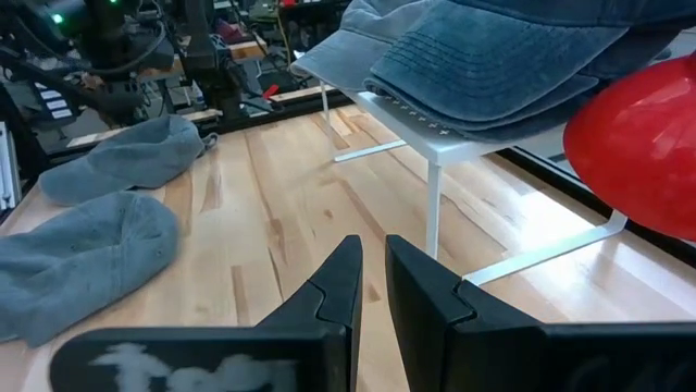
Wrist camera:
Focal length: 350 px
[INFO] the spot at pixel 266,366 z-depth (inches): 1.3
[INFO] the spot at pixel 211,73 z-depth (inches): 26.9
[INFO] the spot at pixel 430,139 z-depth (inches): 9.9
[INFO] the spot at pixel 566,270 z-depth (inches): 13.3
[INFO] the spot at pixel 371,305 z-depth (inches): 12.9
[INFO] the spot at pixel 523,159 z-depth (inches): 19.6
